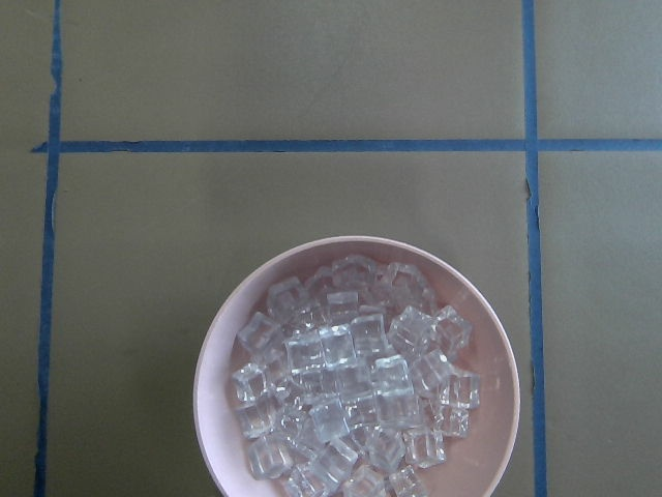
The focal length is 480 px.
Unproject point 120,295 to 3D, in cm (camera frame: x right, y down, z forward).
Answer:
(-17.6, 4.1, 39.8)

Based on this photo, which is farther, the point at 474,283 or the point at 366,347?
the point at 474,283

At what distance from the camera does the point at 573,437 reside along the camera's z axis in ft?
1.277

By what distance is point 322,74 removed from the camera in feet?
1.344

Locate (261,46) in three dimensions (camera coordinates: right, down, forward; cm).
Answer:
(-6.1, -17.3, 41.1)

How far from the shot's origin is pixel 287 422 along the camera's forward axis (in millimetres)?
341

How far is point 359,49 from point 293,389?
0.285m

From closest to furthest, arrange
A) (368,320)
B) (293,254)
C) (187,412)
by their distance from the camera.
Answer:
(293,254) < (368,320) < (187,412)

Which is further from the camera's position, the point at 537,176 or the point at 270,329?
the point at 537,176

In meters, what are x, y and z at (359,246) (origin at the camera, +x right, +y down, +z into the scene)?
(0.018, 0.000, 0.318)

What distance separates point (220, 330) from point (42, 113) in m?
0.262

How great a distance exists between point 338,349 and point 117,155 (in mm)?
251

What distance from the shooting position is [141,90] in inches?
16.10

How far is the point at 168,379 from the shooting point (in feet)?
1.290

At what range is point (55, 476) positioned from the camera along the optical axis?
388mm

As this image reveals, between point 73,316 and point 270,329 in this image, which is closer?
point 270,329

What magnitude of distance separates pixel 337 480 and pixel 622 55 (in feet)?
1.369

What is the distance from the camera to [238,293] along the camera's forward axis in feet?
0.992

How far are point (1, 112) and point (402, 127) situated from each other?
1.127 feet

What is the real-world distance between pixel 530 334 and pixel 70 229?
0.393 meters

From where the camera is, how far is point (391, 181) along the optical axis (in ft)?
1.324

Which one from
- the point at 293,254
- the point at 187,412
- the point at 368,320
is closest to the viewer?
the point at 293,254

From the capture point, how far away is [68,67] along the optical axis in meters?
0.410
